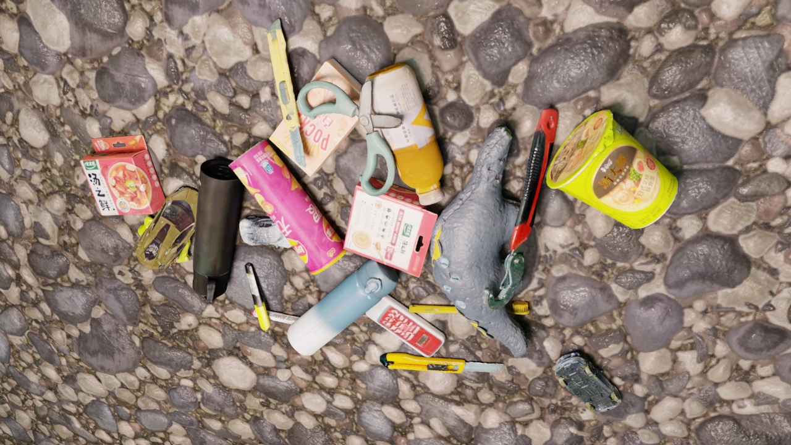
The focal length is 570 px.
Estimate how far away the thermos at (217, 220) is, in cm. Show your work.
Edge pixels: (224, 157), (210, 302)
True size across the line of sight ≈ 23.9 cm
Apparent size = √((224 - 210)² + (302 - 157)²) = 146 px
Depth = focal length · true size / apparent size = 570 · 23.9 / 146 = 93.3 cm
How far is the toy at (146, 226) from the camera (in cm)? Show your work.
Edge pixels: (140, 225), (190, 258)
True size across the line of sight ≈ 10.6 cm
Apparent size = √((190 - 140)² + (258 - 225)²) = 60 px
Depth = focal length · true size / apparent size = 570 · 10.6 / 60 = 100.7 cm
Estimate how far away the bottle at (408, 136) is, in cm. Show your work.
Edge pixels: (378, 70), (425, 205)
True size across the line of sight ≈ 19.2 cm
Apparent size = √((425 - 378)² + (205 - 70)²) = 143 px
Depth = focal length · true size / apparent size = 570 · 19.2 / 143 = 76.5 cm
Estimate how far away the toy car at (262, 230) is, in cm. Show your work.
Edge pixels: (240, 236), (287, 240)
True size across the line of sight ≈ 7.7 cm
Apparent size = √((287 - 240)² + (240 - 236)²) = 47 px
Depth = focal length · true size / apparent size = 570 · 7.7 / 47 = 93.4 cm
